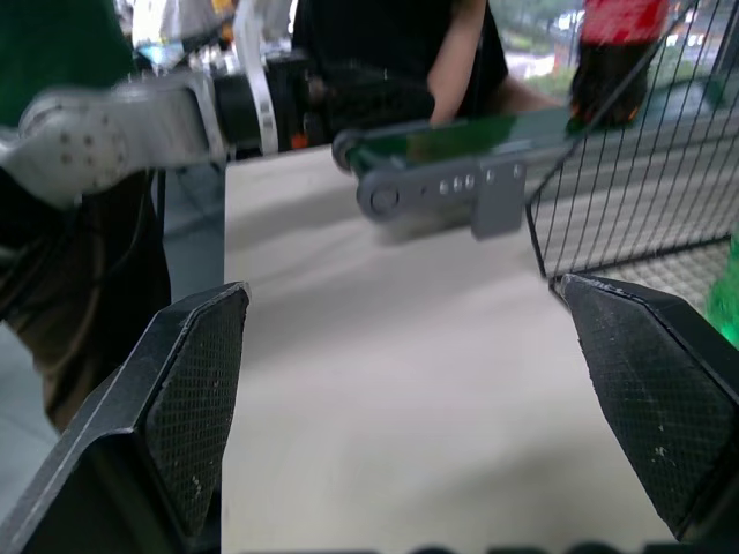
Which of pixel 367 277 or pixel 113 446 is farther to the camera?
pixel 367 277

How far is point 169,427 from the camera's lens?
62 mm

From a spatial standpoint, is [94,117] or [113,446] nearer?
[113,446]

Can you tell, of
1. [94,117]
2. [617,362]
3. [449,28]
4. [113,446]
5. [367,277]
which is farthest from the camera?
[449,28]

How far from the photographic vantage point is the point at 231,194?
0.520 metres

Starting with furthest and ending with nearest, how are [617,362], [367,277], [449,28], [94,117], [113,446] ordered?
[449,28], [367,277], [94,117], [617,362], [113,446]

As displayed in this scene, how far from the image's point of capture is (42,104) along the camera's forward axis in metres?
0.262

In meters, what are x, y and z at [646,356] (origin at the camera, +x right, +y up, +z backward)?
(0.045, -0.013, -0.073)

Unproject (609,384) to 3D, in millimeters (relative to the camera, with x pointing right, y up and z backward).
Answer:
(46, -20, -85)

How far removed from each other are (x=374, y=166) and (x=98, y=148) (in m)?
0.180

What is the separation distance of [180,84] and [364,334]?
0.633 ft

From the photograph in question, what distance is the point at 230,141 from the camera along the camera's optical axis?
0.995 ft

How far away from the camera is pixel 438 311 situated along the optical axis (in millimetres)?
312

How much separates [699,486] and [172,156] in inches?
11.98

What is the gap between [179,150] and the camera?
0.292m

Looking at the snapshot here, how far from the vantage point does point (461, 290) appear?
0.328m

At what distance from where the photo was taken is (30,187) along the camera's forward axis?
27.6 centimetres

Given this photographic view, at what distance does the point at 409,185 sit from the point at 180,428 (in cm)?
28.3

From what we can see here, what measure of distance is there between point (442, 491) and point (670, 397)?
0.159 meters

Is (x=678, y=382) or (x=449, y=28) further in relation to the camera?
(x=449, y=28)

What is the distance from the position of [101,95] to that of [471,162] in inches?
9.78

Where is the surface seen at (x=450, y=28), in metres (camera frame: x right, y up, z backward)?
(0.165, 0.472, -0.859)

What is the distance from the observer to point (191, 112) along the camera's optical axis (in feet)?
0.935
